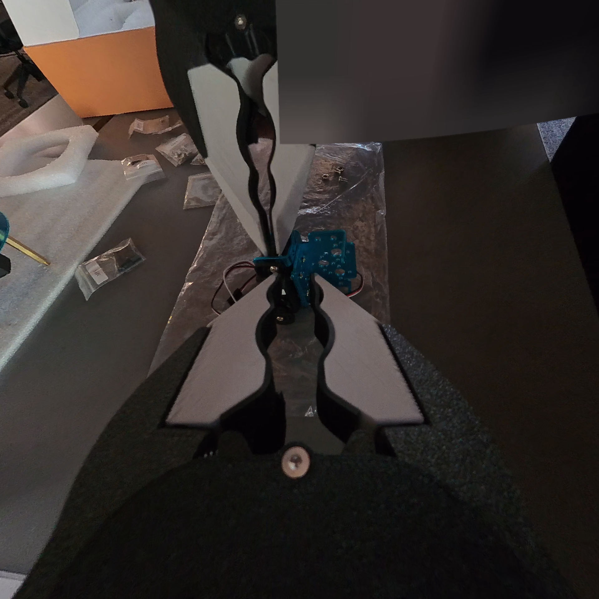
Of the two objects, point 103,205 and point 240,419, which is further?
point 103,205

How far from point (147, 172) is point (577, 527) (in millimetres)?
451

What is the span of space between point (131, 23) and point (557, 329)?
66.8 centimetres

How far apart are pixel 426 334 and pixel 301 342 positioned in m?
0.091

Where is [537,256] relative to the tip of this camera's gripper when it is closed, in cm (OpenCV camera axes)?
(19.2, -2.0, 5.0)

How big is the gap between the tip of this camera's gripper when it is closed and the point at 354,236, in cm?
10.2

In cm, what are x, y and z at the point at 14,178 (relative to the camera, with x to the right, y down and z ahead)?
(-33.5, -14.2, 29.5)

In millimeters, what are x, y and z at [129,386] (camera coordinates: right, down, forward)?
(-125, 64, 185)

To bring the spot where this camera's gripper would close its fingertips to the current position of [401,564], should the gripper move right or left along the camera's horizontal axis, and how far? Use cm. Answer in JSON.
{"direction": "right", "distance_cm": 1.6}

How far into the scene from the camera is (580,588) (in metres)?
0.117

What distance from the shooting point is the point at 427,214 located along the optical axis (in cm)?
23.5

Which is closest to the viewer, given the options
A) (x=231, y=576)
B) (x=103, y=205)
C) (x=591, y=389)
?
(x=231, y=576)

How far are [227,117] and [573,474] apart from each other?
26.7 centimetres

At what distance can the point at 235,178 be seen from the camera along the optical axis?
14.0cm

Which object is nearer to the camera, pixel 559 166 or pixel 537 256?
pixel 537 256

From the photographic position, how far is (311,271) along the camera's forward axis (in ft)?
0.565

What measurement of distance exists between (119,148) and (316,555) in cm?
46.9

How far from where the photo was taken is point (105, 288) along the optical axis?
232 mm

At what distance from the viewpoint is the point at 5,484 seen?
0.531 ft

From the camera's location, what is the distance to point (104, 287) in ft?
0.762

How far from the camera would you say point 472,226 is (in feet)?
0.733

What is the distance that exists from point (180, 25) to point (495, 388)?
0.873 feet

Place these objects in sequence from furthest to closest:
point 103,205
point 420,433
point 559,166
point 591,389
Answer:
point 103,205 > point 559,166 > point 591,389 > point 420,433

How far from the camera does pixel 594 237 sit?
0.617 ft

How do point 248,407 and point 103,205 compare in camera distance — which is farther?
point 103,205

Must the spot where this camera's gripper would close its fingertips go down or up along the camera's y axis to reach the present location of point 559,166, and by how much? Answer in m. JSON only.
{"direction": "up", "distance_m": 0.111}

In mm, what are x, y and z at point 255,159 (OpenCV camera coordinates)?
(-52, -167, 301)
